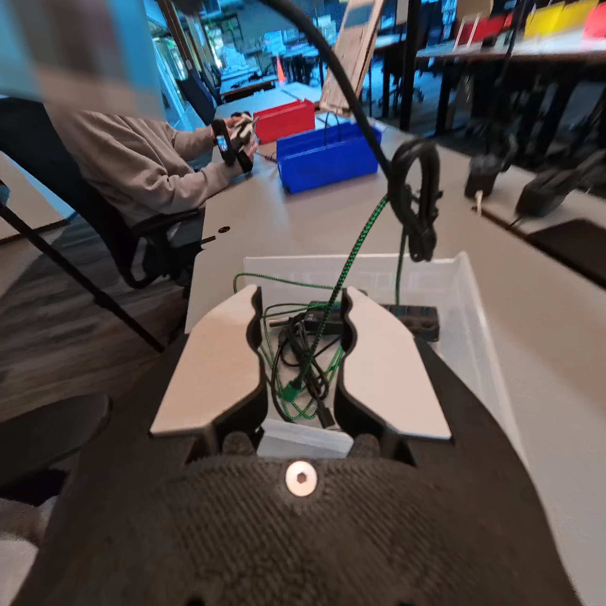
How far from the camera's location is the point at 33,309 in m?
1.993

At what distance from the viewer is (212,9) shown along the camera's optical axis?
15.344 feet

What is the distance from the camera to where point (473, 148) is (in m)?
2.328

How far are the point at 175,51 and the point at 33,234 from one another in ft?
20.804

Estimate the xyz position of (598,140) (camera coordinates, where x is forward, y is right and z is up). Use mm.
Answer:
(1514, 1762, 967)

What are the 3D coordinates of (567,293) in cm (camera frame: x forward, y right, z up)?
(33.4, 34.7, 1.2)

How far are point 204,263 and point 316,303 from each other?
0.325 m

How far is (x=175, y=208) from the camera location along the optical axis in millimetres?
853

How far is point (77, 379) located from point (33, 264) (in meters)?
2.117

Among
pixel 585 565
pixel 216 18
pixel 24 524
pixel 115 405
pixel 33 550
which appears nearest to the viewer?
pixel 585 565

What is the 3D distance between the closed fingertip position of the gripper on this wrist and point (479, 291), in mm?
337

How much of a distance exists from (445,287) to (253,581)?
33.3 cm

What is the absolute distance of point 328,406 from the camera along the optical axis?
0.299m

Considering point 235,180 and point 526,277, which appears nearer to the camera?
point 526,277

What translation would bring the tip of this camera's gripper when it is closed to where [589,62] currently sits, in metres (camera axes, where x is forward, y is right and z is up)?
(1.086, 1.389, 1.160)

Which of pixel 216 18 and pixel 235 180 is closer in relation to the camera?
pixel 235 180

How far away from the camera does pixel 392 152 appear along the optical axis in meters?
0.825

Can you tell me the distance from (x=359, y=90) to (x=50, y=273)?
303.0 cm

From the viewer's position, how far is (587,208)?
0.437 m

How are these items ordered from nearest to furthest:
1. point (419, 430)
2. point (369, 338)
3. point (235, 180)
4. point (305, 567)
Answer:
point (305, 567) → point (419, 430) → point (369, 338) → point (235, 180)

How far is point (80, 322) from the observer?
174.9cm

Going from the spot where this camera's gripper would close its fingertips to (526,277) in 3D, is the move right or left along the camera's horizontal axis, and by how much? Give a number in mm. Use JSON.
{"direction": "right", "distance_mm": 322}

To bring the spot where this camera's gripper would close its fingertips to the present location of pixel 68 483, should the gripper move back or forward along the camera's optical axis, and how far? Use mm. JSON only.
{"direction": "back", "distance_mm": 93}

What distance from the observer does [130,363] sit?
1.400m

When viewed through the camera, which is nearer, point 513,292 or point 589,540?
point 589,540

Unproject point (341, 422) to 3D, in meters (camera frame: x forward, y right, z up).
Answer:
(0.077, 0.012, -0.036)

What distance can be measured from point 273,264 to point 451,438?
318 millimetres
